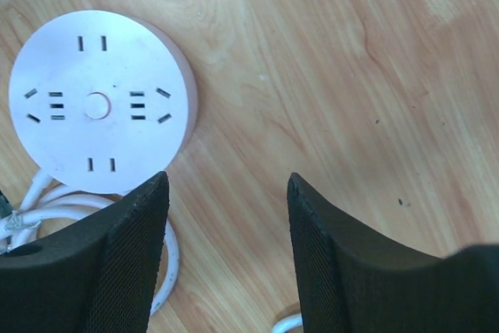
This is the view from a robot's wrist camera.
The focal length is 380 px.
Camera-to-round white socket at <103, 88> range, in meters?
~0.203 meters
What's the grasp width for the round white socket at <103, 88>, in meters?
~0.099 meters
